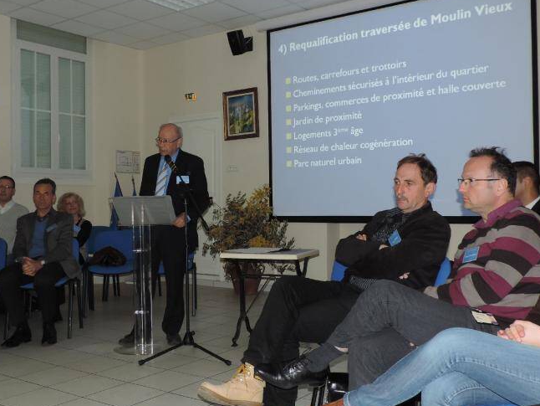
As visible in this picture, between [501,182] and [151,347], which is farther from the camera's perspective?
[151,347]

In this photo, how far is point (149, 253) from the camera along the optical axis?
12.3ft

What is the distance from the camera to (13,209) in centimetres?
549

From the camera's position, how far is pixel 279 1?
5.90 meters

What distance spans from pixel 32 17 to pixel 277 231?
3.66 metres

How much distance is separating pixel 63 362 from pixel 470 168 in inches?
112

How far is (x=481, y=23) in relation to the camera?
478cm

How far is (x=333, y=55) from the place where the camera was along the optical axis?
5.49 meters

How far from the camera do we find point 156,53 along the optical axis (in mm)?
7585

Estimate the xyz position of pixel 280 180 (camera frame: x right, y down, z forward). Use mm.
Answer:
(111, -245, 6102)

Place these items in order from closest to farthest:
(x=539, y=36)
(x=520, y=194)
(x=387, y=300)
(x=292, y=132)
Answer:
(x=387, y=300) < (x=520, y=194) < (x=539, y=36) < (x=292, y=132)

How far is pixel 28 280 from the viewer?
4296mm

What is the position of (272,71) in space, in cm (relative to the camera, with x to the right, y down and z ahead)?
(2, -141, 603)

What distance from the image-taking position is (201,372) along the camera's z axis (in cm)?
340

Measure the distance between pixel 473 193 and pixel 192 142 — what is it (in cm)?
548

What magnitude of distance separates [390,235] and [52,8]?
5.02 meters

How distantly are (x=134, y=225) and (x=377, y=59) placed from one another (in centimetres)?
287

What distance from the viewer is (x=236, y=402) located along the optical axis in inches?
95.0

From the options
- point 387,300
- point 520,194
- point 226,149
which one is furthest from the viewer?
point 226,149

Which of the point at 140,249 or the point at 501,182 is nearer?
the point at 501,182

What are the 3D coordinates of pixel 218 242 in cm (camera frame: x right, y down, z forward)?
(-57, 43, 619)

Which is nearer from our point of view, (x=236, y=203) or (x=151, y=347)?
(x=151, y=347)

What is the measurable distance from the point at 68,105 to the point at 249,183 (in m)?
2.46
